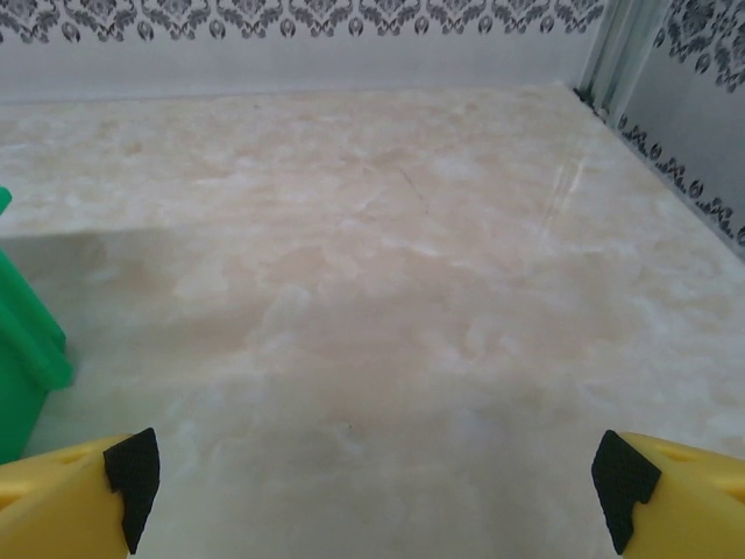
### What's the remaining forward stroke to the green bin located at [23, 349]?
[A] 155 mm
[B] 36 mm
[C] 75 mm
C

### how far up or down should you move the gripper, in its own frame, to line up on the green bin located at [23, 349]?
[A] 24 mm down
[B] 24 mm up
A

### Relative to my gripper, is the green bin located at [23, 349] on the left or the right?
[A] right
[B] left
B

